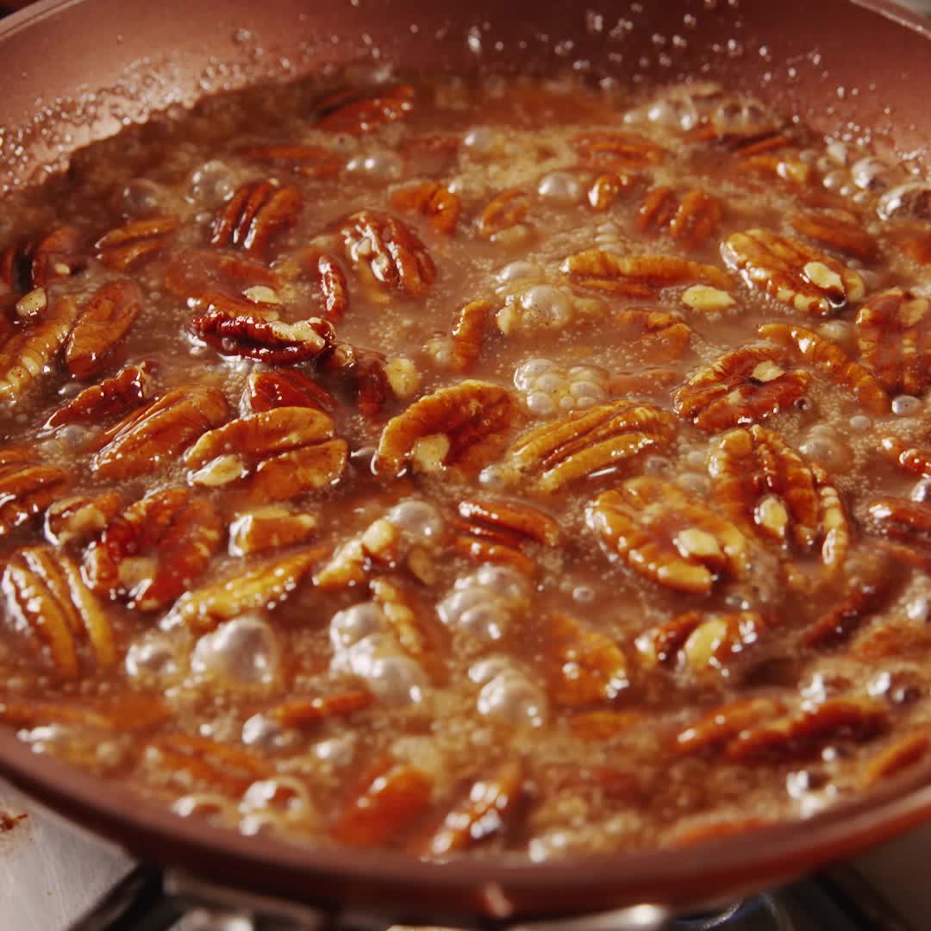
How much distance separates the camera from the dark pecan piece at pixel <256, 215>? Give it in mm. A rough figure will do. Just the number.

390

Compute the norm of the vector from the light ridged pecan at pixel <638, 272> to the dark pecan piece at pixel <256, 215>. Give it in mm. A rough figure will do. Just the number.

76

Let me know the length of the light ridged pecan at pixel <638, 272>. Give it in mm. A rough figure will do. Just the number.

33

